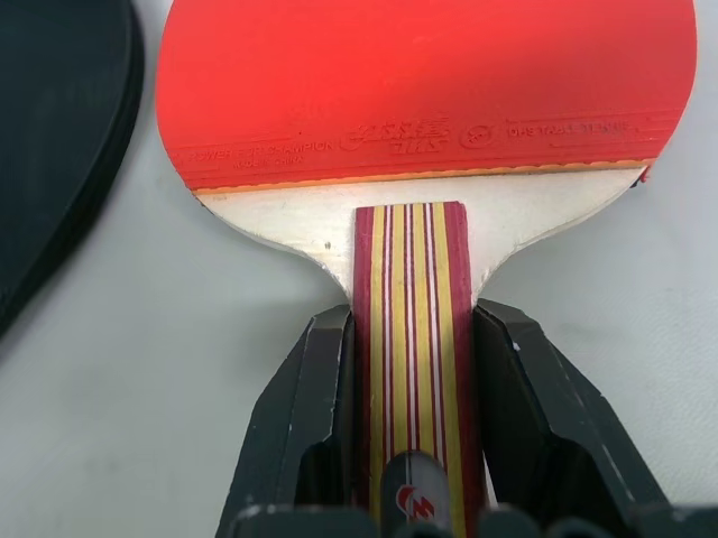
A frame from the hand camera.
Question: Camera distance of the spot at 258,167? Use cm. Reply in plain English.
Answer: Somewhere near 11.0 centimetres.

Question: Camera distance of the paddle near 421,96? Use cm. Reply in plain English.
Answer: Somewhere near 10.7 centimetres.

Question: Camera distance of the spot at 416,45? Use cm. Reply in plain English.
Answer: Somewhere near 10.9 centimetres.

Question: Camera distance of the spot at 395,194? Use cm. Reply in plain English.
Answer: Somewhere near 10.2 centimetres.

Question: Camera distance of the spot at 525,160? Use cm. Reply in plain English.
Answer: Somewhere near 10.0 centimetres.

Question: Camera distance of the spot at 202,71? Use cm. Reply in plain English.
Answer: Somewhere near 11.8 centimetres.

Question: Which is closer to where the photo was taken from, the spot at 110,178 or the spot at 479,96? Reply in plain English.
Answer: The spot at 479,96 is in front.

